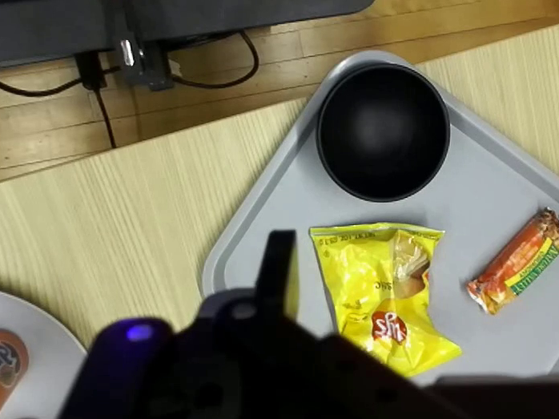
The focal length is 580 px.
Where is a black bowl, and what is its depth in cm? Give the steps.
Pixel: (384, 121)
Endpoints: (383, 64), (383, 201)
Size in the image = 201 - 64 = 137 px
Real size ≈ 12.3 cm
Depth = focal length · real size / size in the image = 580 · 12.3 / 137 = 52.1 cm
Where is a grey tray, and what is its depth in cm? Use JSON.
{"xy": [491, 187], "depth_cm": 61.3}
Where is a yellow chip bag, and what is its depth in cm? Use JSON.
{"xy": [374, 255], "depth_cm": 55.7}
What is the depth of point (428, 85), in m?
0.517
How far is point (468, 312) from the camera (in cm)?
62.6
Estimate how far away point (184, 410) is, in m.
0.103
